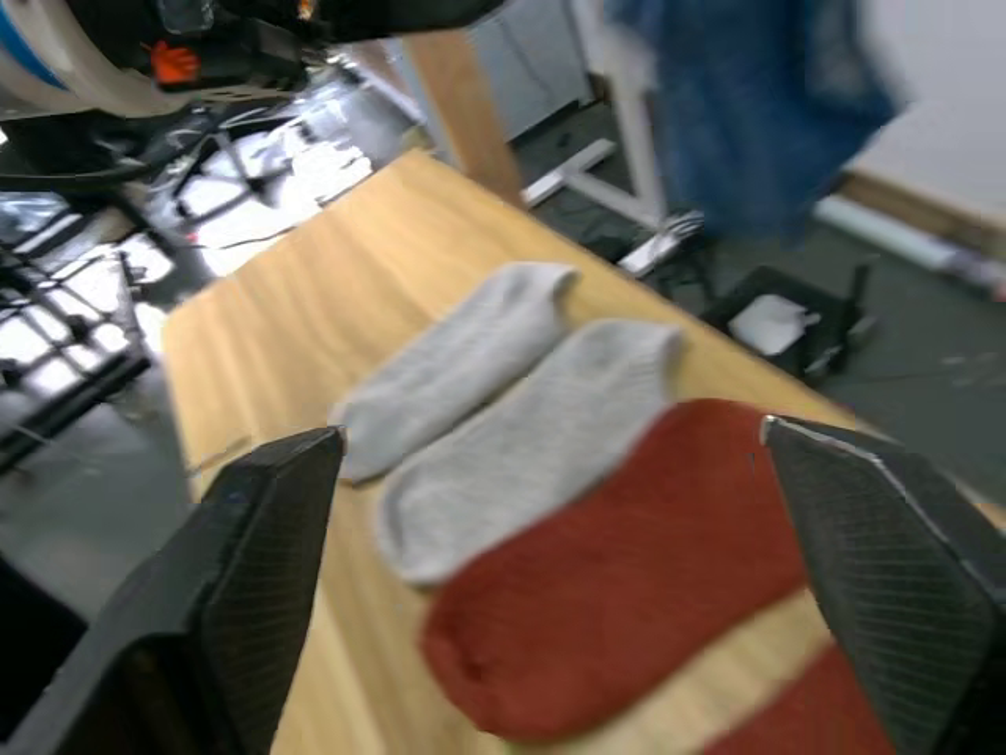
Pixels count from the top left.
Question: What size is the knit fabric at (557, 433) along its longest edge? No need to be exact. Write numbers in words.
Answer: seventeen centimetres

